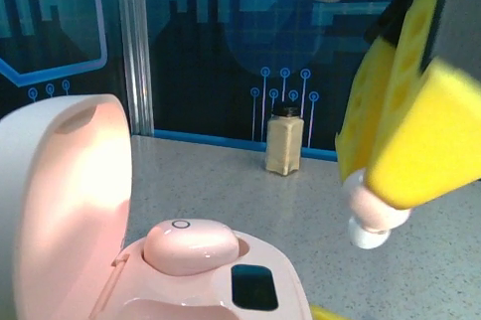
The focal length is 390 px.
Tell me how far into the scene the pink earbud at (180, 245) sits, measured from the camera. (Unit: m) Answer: Approximately 0.081 meters
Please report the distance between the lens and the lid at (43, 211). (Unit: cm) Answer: Approximately 6.2 centimeters
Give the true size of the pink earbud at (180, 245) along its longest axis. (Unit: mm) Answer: Approximately 21 millimeters
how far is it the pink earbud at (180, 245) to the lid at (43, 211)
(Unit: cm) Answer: Approximately 3.0 centimeters
